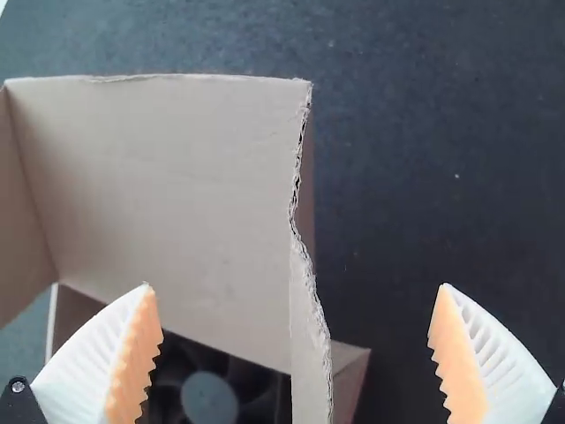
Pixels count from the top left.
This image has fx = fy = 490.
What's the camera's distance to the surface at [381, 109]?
Approx. 291 millimeters.

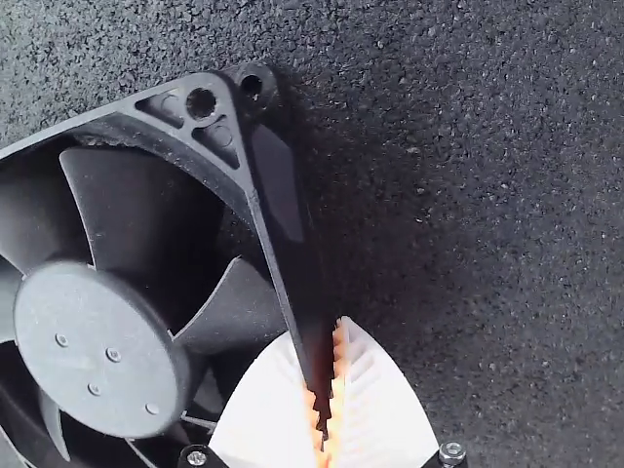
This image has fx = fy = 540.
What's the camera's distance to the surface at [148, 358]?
Approx. 91 millimeters.

